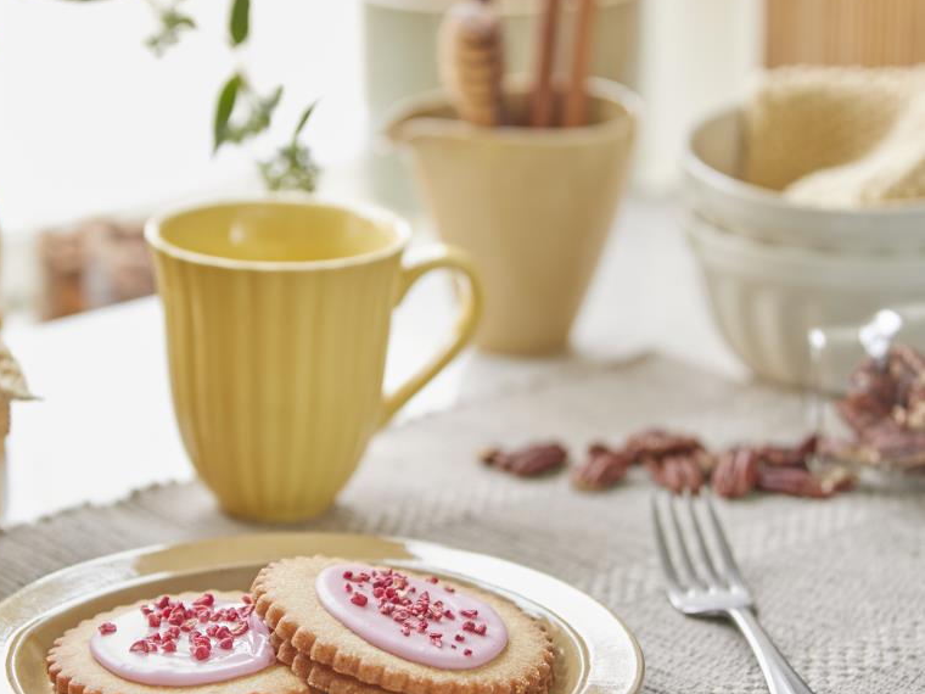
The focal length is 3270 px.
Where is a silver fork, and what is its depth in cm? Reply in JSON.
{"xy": [734, 600], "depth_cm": 107.6}
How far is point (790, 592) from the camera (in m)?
1.097
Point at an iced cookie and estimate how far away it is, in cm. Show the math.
Location: (405, 643)
Opposite edges: (252, 595), (549, 684)
Apparent size = √((549 − 252)² + (684 − 595)²) = 310 px
Real size ≈ 9.2 cm
Depth = focal length × real size ÷ apparent size = 3270 × 9.2 ÷ 310 = 97.0 cm
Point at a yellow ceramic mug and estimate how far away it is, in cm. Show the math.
Location: (287, 343)
Opposite edges: (257, 516), (312, 203)
Apparent size = √((312 − 257)² + (516 − 203)²) = 318 px
Real size ≈ 11.2 cm
Depth = focal length × real size ÷ apparent size = 3270 × 11.2 ÷ 318 = 115.2 cm
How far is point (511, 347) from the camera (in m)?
1.347
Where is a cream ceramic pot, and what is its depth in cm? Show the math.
Location: (525, 205)
Opposite edges: (511, 93), (549, 352)
Apparent size = √((549 − 511)² + (352 − 93)²) = 262 px
Real size ≈ 10.5 cm
Depth = focal length × real size ÷ apparent size = 3270 × 10.5 ÷ 262 = 131.0 cm
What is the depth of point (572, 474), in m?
1.205
